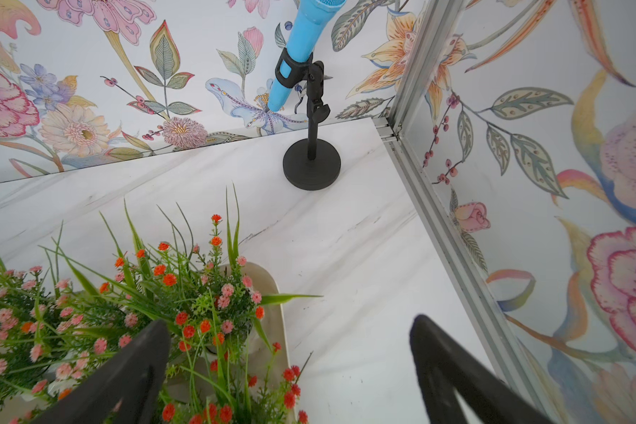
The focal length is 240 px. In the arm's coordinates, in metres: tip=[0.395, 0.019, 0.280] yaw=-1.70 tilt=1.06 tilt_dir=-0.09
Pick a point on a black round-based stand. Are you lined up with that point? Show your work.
Black round-based stand: pixel (314, 174)
Going straight down, the gripper lands at: (301, 364)
Gap right in the picture ≈ 0.033 m
Gap up in the picture ≈ 0.276 m
Picture right, in the arm's axes = (cos(yaw), sin(yaw)) = (cos(-1.70), sin(-1.70)) = (-0.129, -0.992)
Picture up, in the arm's axes = (-sin(yaw), cos(yaw)) = (0.992, -0.129)
Move = gap right × picture right + gap up × picture up = 0.033 × (-0.129, -0.992) + 0.276 × (0.992, -0.129) = (0.270, -0.068) m
Target = tip + move = (0.395, 0.019) + (0.270, -0.068) = (0.665, -0.049) m
Length of the move = √(0.270² + (-0.068)²) = 0.278 m
Lined up (within 0.02 m)? 0.278 ≥ 0.02, so no
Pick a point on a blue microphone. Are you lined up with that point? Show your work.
Blue microphone: pixel (311, 23)
Going straight down, the gripper lands at: (301, 364)
Gap right in the picture ≈ 0.025 m
Gap up in the picture ≈ 0.287 m
Picture right, in the arm's axes = (cos(yaw), sin(yaw)) = (cos(-1.70), sin(-1.70)) = (-0.129, -0.992)
Picture up, in the arm's axes = (-sin(yaw), cos(yaw)) = (0.992, -0.129)
Move = gap right × picture right + gap up × picture up = 0.025 × (-0.129, -0.992) + 0.287 × (0.992, -0.129) = (0.281, -0.062) m
Target = tip + move = (0.395, 0.019) + (0.281, -0.062) = (0.676, -0.043) m
Length of the move = √(0.281² + (-0.062)²) = 0.288 m
Lined up (within 0.02 m)? 0.288 ≥ 0.02, so no
